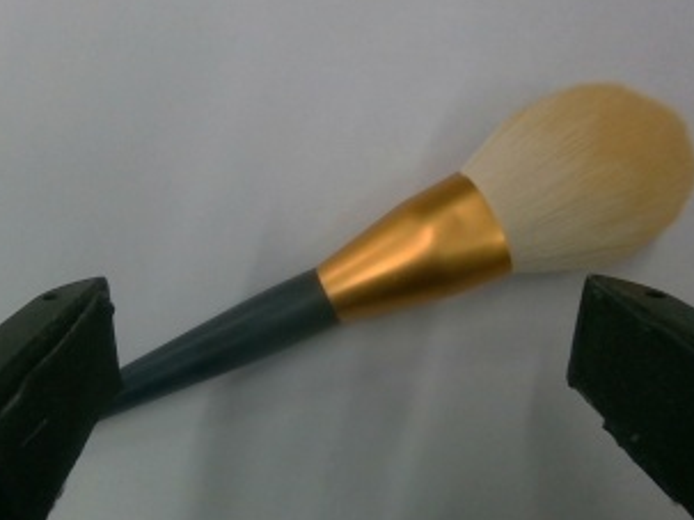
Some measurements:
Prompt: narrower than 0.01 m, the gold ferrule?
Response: no

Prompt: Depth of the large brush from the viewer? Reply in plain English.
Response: The image puts the large brush at a depth of 0.111 m.

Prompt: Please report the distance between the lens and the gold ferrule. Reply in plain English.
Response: Measured from the camera, the gold ferrule is 0.123 m away.

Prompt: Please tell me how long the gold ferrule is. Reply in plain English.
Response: The span of the gold ferrule along its longest direction is 0.045 m.

